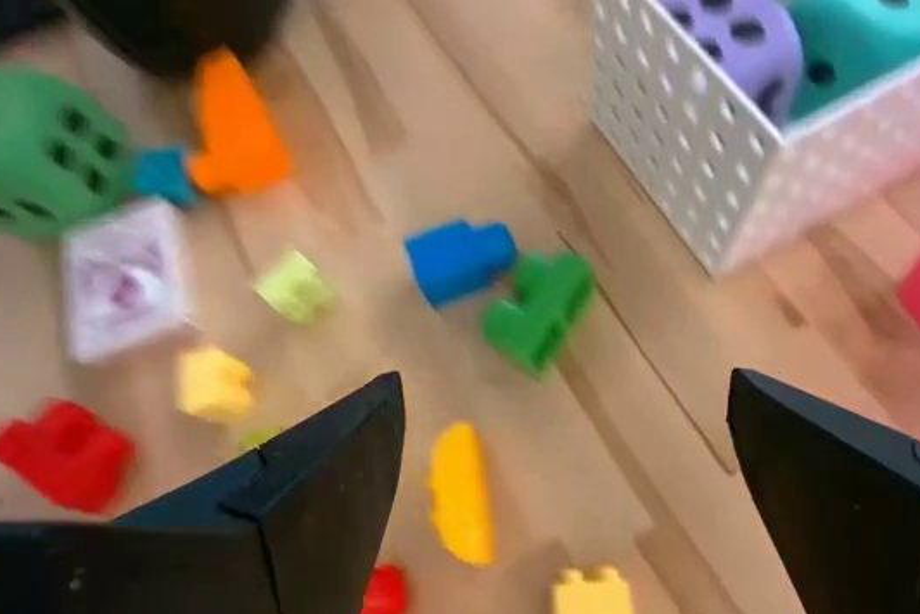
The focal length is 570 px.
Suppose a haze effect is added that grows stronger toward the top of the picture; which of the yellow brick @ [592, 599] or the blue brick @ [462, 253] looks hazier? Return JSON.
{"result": "the blue brick"}

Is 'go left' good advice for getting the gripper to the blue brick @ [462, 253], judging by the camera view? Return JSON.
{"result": "yes"}

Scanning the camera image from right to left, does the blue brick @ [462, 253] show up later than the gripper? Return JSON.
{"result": "yes"}

